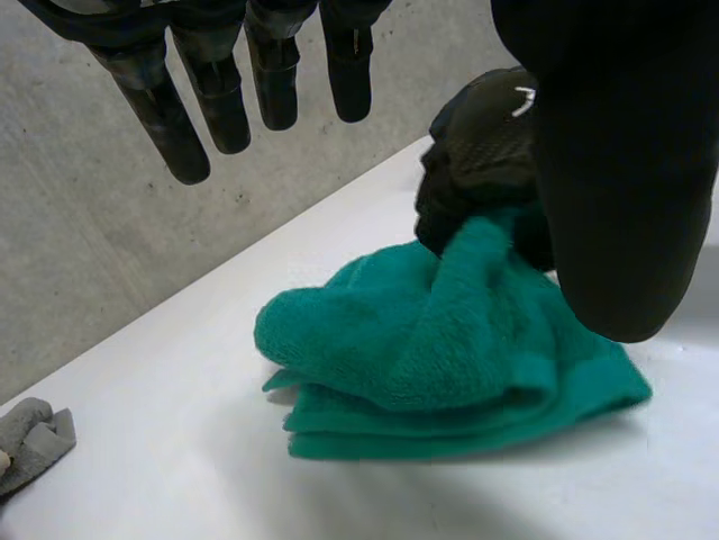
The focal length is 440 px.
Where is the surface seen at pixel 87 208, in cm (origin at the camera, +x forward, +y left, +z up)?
(58.8, 36.7, 8.7)

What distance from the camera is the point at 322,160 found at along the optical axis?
0.800m

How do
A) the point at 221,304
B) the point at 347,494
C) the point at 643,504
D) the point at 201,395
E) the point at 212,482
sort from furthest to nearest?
1. the point at 221,304
2. the point at 201,395
3. the point at 212,482
4. the point at 347,494
5. the point at 643,504

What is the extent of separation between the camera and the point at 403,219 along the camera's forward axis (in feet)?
1.775

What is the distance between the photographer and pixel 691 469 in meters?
0.179

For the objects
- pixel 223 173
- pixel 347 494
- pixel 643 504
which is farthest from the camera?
pixel 223 173

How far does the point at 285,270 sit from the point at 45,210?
0.319 m

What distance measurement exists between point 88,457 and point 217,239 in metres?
0.398

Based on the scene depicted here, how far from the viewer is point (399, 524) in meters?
0.209

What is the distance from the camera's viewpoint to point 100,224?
600 millimetres

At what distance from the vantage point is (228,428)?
32.2 cm

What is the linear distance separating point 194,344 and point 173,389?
74mm

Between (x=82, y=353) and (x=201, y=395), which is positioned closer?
(x=201, y=395)

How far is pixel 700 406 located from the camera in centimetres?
20.0

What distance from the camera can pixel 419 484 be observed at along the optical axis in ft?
0.731

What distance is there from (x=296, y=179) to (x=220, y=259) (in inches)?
7.54

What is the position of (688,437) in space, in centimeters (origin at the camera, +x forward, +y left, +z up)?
(19.1, -14.3, -7.1)

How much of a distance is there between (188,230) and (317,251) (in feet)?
0.766

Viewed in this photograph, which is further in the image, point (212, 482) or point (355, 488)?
point (212, 482)

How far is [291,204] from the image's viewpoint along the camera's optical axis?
771 mm

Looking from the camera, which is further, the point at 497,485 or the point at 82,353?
the point at 82,353

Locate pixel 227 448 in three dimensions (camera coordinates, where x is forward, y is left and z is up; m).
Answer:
(0.303, 0.092, -0.120)

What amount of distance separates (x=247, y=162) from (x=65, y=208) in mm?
265
